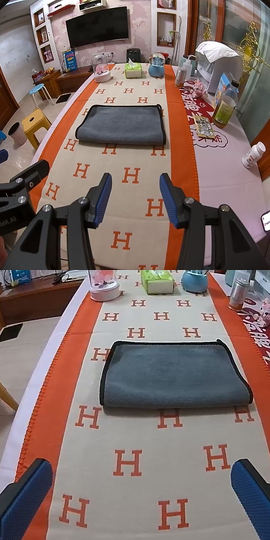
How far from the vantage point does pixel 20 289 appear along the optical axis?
5.889ft

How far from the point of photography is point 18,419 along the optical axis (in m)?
0.394

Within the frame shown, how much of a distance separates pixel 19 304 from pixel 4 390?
125.4 centimetres

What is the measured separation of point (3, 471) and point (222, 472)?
38.7 cm

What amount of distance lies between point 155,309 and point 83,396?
1.251 feet

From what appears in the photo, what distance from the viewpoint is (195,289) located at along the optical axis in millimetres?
679

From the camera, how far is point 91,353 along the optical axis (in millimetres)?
500

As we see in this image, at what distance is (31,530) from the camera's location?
0.881 ft

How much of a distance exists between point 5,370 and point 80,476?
1.667m

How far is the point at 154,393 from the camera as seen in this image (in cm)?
39.3

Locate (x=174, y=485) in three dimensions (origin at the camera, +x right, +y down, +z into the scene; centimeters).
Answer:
(6.1, 12.6, 31.3)

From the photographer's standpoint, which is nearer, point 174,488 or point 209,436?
point 174,488

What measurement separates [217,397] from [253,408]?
0.093 metres

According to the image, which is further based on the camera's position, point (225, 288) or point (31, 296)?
point (31, 296)

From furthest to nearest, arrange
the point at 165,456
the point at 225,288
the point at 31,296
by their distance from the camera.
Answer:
the point at 31,296
the point at 225,288
the point at 165,456

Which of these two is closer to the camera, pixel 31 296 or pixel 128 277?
pixel 128 277

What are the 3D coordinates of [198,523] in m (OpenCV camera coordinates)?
(0.094, 0.178, 0.275)

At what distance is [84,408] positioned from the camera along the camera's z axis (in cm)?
40.7

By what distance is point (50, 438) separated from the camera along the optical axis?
14.54 inches

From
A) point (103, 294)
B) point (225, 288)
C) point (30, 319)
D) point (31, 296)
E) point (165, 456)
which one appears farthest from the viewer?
point (30, 319)

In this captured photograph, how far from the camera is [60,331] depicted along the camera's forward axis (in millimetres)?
567

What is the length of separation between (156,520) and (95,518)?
0.297ft

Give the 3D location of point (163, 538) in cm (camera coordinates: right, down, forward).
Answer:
(4.1, 19.4, 26.5)
